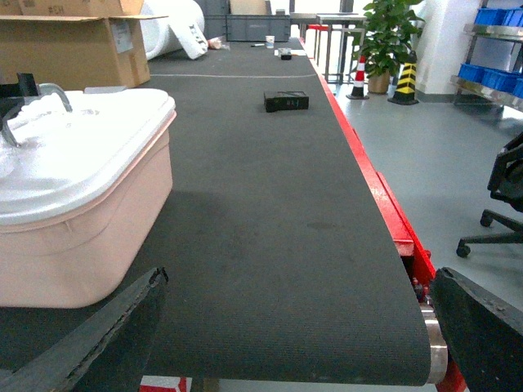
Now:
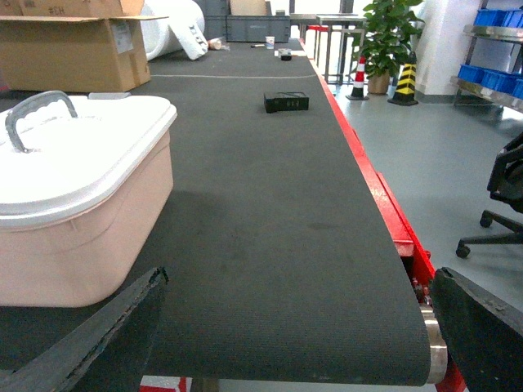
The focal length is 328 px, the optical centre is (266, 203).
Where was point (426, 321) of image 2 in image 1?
[426, 321]
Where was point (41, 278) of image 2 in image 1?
[39, 279]
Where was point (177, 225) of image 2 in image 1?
[177, 225]
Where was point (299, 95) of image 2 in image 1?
[299, 94]
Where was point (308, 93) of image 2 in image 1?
[308, 92]
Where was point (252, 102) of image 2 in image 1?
[252, 101]
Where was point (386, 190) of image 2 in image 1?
[386, 189]
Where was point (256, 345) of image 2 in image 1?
[255, 346]
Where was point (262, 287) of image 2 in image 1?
[262, 287]
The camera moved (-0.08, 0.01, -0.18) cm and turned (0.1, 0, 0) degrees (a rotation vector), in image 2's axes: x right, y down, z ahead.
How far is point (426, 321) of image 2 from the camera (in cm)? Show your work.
Match in image 1: (426, 321)
Lens distortion: small
Without the rotation = (426, 321) rotated by (-0.1, 0, 0) degrees = (426, 322)
Disparity in y = 322 - 321 = 1 px, too small to triangulate
Estimated depth: about 35.3 cm
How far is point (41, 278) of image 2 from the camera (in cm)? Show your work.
Match in image 1: (39, 279)
Lens distortion: small
Without the rotation = (39, 279) rotated by (-0.1, 0, 0) degrees = (39, 280)
Disparity in x = 39 - 41 = -2 px, too small to triangulate
Estimated depth: about 31.2 cm
